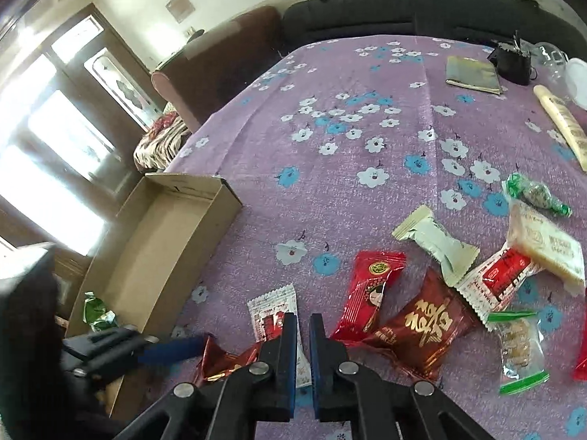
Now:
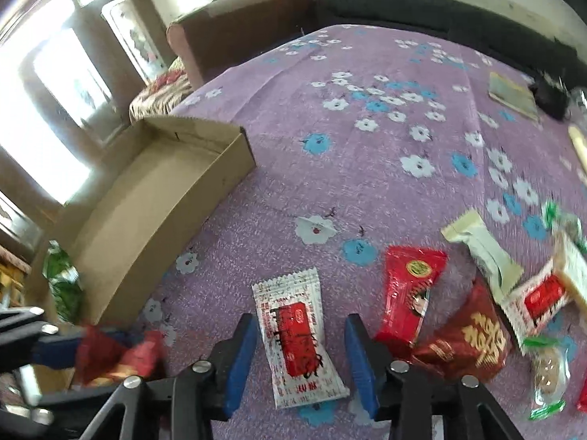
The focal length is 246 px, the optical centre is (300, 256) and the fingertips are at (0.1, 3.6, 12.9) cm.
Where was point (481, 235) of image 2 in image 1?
[426, 229]
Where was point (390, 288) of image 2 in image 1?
[351, 288]
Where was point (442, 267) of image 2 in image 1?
[402, 262]
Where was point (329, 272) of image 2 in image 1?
[304, 284]
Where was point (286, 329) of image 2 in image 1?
[270, 333]
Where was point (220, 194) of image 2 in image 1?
[216, 235]
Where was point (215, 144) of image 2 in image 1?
[207, 193]
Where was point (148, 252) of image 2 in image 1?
[168, 290]
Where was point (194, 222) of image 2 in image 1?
[200, 261]
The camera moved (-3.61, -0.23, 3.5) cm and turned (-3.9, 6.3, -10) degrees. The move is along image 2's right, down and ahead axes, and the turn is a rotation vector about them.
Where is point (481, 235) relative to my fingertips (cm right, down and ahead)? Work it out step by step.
Same point in image 1: (426, 229)
Lens distortion: too large to triangulate
Depth: about 11.1 cm
Right of the camera: about 10.2 cm
Down from the camera: about -1.2 cm
From the fingertips = (right, down, depth) - fingertips = (10.2, -1.2, 11.1) - (0.1, 3.6, 12.9) = (10.1, -4.8, -1.8) cm
Between the fingers? no
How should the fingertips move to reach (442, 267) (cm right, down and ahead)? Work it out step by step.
Same point in image 1: (402, 262)
Lens distortion: too large to triangulate
Depth: about 11.4 cm
Right of the camera: about 7.4 cm
Down from the camera: about 0.6 cm
From the fingertips = (right, down, depth) - fingertips = (7.4, 0.6, 11.4) - (0.1, 3.6, 12.9) = (7.3, -3.0, -1.5) cm
Between the fingers? no
